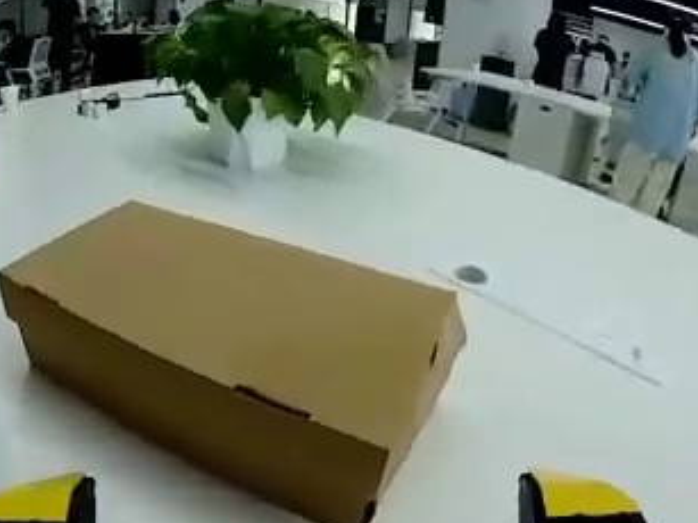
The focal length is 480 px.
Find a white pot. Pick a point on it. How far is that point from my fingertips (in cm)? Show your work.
Where the fingertips would meet: at (344, 466), depth ≈ 12.8 cm
White pot: at (262, 144), depth ≈ 79.2 cm
Ahead = object depth − fingertip depth = 79.2 − 12.8 = 66.4 cm
Right of the fingertips ≈ -8.3 cm
Down from the fingertips ≈ -27.0 cm
Total distance = √(ahead² + right² + down²) = √(66.4² + (-8.3)² + (-27.0)²) = 72.2 cm
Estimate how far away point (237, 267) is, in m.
0.328
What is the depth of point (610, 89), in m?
4.172
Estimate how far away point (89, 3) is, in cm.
541.4
